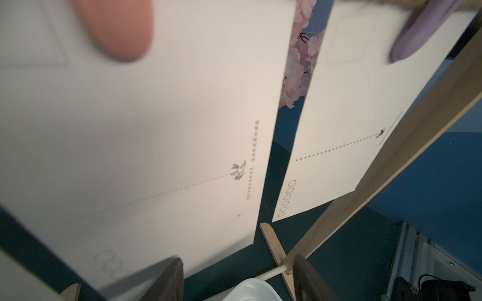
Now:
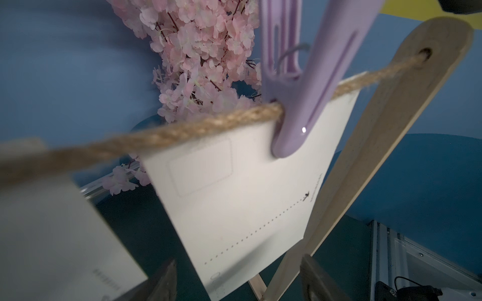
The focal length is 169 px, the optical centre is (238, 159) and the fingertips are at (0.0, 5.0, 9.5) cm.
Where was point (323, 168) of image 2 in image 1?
[406, 105]
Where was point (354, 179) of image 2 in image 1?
[420, 136]
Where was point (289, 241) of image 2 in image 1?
[342, 184]
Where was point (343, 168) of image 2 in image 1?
[415, 120]
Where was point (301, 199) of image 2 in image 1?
[376, 134]
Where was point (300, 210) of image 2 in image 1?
[369, 148]
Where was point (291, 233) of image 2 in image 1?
[351, 173]
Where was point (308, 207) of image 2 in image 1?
[375, 150]
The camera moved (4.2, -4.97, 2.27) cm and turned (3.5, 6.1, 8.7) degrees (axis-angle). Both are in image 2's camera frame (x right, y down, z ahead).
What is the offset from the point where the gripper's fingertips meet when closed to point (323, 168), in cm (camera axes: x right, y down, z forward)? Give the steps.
Same point in image 1: (406, 105)
Lens distortion: small
Without the rotation = (406, 105) rotated by (-3.5, -6.1, -8.7) degrees = (363, 100)
Parallax in y = 100 - 168 = -68 px
Pixels from centre = 100 - 159 = -59 px
Depth = (focal length * move down - pixels from centre * move ahead) / parallax = (169 * (-4.97) - (-59) * 2.27) / (-68) = (-839.93 - (-133.93)) / (-68) = -706 / (-68) = 10.4 cm
Right of the camera = (x - centre x) * depth / focal length = (323 - 238) * 10.4 / 169 = 5.2 cm
Down from the camera = (y - centre y) * depth / focal length = (168 - 159) * 10.4 / 169 = 0.6 cm
From the fingertips = (right, down, depth) - fingertips = (5.2, 0.6, 10.4) - (0.0, 5.0, 9.5) = (5.2, -4.4, 0.9) cm
Would the fingertips close on that exact spot? no
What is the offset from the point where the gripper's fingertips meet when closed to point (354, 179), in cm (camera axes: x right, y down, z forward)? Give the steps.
Same point in image 1: (420, 136)
Lens distortion: small
Without the rotation = (420, 136) rotated by (-3.5, -6.1, -8.7) degrees = (379, 125)
Parallax in y = 125 - 179 = -54 px
Pixels from centre = 125 - 159 = -34 px
Depth = (focal length * move down - pixels from centre * move ahead) / parallax = (169 * (-4.97) - (-34) * 2.27) / (-54) = (-839.93 - (-77.18)) / (-54) = -762.75 / (-54) = 14.1 cm
Right of the camera = (x - centre x) * depth / focal length = (354 - 238) * 14.1 / 169 = 9.7 cm
Down from the camera = (y - centre y) * depth / focal length = (179 - 159) * 14.1 / 169 = 1.7 cm
From the fingertips = (right, down, depth) - fingertips = (9.7, 1.7, 14.1) - (0.0, 5.0, 9.5) = (9.7, -3.3, 4.6) cm
Would the fingertips close on that exact spot? no
